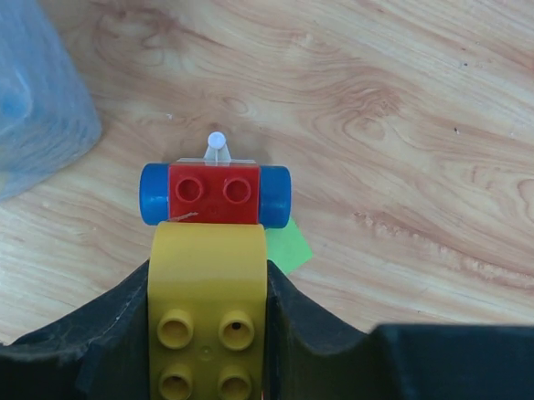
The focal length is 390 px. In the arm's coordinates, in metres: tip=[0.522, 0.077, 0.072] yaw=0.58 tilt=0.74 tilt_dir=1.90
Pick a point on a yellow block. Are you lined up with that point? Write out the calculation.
Yellow block: at (208, 256)
Where the gripper would land if lowered vertically: (211, 264)
Error right in the image ≈ -0.006 m
Error up in the image ≈ 0.012 m
Image right, in the arm's axes = (cos(yaw), sin(yaw)) = (cos(0.58), sin(0.58)) = (0.836, 0.548)
Image up, in the arm's axes = (-sin(yaw), cos(yaw)) = (-0.548, 0.836)
Move = error right × image right + error up × image up = -0.006 × (0.836, 0.548) + 0.012 × (-0.548, 0.836) = (-0.012, 0.007) m
Goal = tip + move = (0.522, 0.077) + (-0.012, 0.007) = (0.510, 0.084) m
Length of the move = √((-0.012)² + 0.007²) = 0.014 m
Lined up (within 0.02 m)? 0.014 < 0.02, so yes
